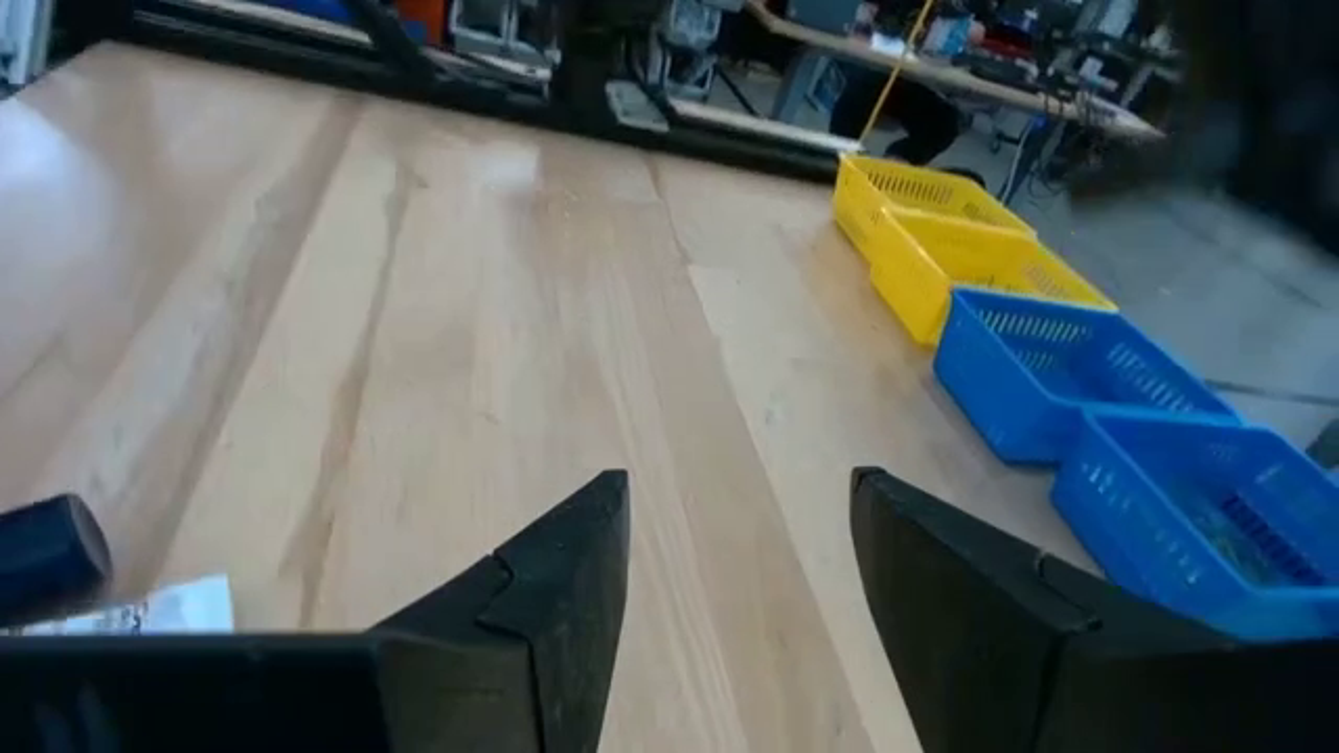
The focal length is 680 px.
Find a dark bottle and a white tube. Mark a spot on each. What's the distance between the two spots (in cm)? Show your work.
Dark bottle: pixel (42, 549), depth: about 18.6 cm
White tube: pixel (153, 607), depth: about 19.5 cm
Gap across the image: about 3.0 cm
Depth gap = 19.5 - 18.6 = 0.9 cm
Total distance = sqrt(gap across the image^2 + depth gap^2) = sqrt(3.0^2 + 0.9^2) = 3.1 cm
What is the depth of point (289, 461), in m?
0.264
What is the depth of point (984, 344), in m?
0.404
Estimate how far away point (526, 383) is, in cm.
33.8
